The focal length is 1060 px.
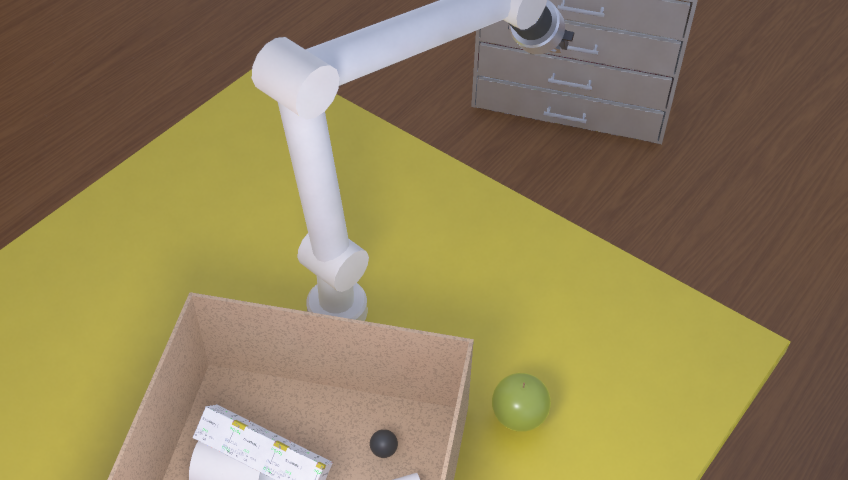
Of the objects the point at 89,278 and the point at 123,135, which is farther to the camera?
the point at 123,135

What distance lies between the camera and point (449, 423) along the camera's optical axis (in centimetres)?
153.0

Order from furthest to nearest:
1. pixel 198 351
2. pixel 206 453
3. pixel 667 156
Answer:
pixel 667 156 → pixel 198 351 → pixel 206 453

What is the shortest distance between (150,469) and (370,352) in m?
0.333

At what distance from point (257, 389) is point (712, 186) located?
5.740 feet

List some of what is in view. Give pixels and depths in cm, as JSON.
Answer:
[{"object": "ball", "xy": [383, 443], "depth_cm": 146.5}]

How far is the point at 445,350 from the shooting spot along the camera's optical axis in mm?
1447

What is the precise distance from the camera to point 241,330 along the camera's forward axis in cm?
150.7

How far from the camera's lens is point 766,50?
10.887 feet

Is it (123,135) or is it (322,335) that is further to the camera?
(123,135)

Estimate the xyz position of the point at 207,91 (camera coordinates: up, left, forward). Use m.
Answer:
(0.443, 0.645, 3.156)

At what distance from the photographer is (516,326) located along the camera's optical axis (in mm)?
1651

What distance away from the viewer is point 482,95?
3067 millimetres

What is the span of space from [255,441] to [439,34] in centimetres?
57.7

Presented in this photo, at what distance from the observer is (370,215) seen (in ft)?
5.913

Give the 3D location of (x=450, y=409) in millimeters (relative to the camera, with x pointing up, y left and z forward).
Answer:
(-248, -39, 1546)

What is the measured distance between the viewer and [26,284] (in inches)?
66.68

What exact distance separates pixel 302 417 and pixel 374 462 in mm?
129
